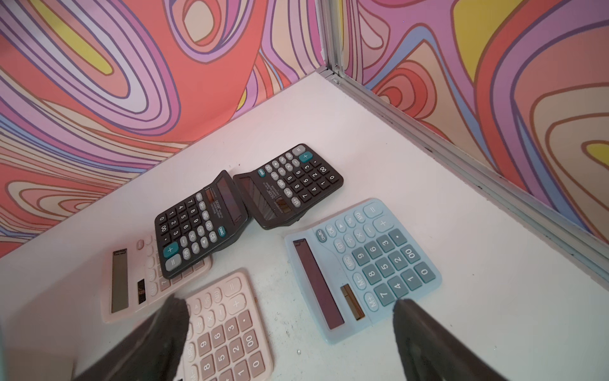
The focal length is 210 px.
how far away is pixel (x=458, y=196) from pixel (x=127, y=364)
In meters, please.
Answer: Approx. 0.350 m.
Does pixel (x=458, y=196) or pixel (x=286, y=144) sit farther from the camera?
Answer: Pixel (x=286, y=144).
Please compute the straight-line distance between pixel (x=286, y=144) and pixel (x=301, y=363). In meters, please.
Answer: Approx. 0.329 m.
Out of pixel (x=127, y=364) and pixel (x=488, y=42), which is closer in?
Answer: Pixel (x=127, y=364).
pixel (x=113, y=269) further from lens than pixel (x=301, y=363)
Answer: Yes.
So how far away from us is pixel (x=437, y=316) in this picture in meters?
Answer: Approx. 0.224 m.
